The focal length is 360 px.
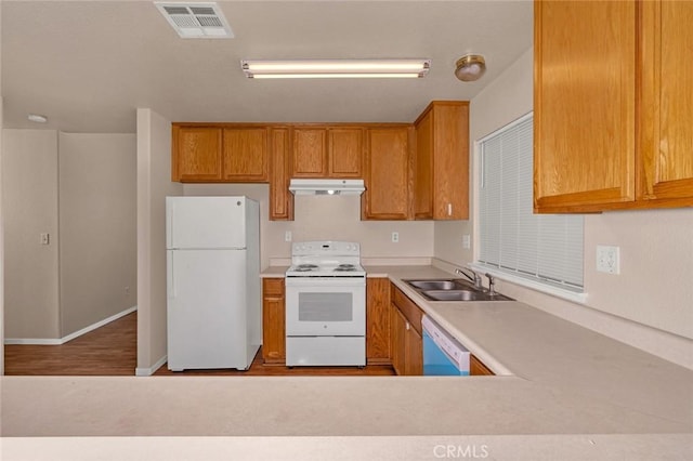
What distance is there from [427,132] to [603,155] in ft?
7.21

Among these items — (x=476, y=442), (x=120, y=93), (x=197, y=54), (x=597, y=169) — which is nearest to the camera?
(x=476, y=442)

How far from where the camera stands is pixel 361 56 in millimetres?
2143

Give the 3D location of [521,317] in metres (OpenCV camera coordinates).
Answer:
(0.85, 0.42, 1.75)

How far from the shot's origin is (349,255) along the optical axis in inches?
152

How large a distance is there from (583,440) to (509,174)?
1993 millimetres

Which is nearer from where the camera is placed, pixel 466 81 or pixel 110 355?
pixel 466 81

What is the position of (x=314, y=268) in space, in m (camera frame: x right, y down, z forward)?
(-0.31, 0.38, 3.55)

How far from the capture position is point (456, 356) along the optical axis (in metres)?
1.51

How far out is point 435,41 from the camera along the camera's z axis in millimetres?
1964

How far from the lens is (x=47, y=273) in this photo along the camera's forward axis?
3918mm

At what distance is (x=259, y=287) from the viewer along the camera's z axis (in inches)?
148

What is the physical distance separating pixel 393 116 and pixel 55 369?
392 centimetres

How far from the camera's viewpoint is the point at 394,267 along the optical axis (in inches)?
149

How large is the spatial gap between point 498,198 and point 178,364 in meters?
3.00

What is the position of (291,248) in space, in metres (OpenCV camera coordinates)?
(-0.59, 0.19, 3.88)

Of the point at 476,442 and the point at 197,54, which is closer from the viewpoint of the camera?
the point at 476,442

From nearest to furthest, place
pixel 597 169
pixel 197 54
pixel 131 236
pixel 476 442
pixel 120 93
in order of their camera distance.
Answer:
pixel 476 442 < pixel 597 169 < pixel 197 54 < pixel 120 93 < pixel 131 236

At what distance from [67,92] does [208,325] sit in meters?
2.15

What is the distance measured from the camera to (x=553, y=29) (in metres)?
1.29

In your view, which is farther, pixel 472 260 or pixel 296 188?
pixel 296 188

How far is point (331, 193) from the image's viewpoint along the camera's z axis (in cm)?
358

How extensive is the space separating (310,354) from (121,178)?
346cm
